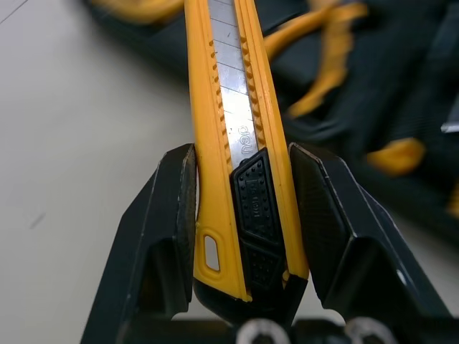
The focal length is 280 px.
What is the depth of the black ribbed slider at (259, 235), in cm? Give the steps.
Physical span ≈ 4.2 cm
Endpoints: (248, 158), (268, 290)
Span in pixels = √((268 − 248)² + (290 − 158)²) = 134 px
Distance from the camera = focal length × physical span / span in pixels = 280 × 4.2 / 134 = 8.8 cm
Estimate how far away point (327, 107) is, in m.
0.154
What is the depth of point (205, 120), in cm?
10.4
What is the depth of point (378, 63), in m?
0.168
